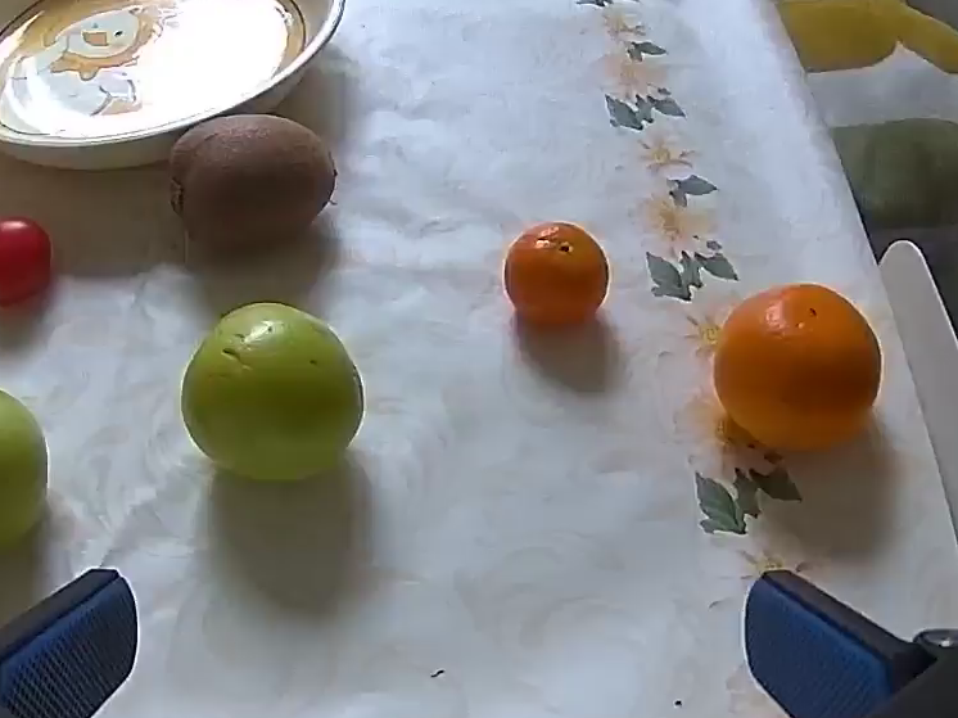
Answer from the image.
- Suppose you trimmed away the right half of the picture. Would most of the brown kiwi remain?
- yes
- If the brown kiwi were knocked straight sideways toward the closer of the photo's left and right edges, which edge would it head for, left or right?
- left
